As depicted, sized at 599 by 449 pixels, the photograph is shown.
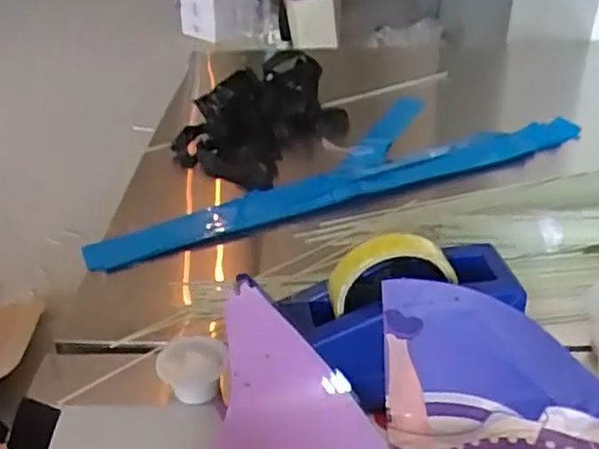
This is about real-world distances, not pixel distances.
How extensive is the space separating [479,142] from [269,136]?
0.276 meters

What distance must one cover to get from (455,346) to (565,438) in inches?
3.95

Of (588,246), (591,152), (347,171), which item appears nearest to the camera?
(588,246)

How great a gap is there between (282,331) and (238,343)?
31mm

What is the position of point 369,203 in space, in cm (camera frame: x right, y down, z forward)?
(7.5, -2.2, 73.2)

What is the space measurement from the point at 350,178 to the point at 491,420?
38.4 centimetres

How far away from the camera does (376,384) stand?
484mm

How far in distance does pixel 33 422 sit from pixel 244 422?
176 mm

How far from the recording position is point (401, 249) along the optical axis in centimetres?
46.0

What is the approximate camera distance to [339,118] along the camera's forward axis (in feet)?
2.940

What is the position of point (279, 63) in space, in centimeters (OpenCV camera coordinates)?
(-2.8, -22.3, 93.5)

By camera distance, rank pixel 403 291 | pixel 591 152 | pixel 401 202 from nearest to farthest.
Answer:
pixel 403 291 → pixel 401 202 → pixel 591 152

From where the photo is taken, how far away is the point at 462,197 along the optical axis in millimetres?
738

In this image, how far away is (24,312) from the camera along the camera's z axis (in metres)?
1.288

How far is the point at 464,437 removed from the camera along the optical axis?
477mm

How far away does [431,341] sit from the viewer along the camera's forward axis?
463 mm

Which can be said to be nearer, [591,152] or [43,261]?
[591,152]

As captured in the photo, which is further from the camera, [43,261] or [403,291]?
[43,261]

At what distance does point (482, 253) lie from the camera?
495 millimetres

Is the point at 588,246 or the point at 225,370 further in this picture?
the point at 588,246

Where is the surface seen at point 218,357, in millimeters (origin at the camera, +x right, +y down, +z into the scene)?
(-61, 102, 513)

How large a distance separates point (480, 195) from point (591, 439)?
1.090 ft

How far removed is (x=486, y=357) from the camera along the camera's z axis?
46.9 cm
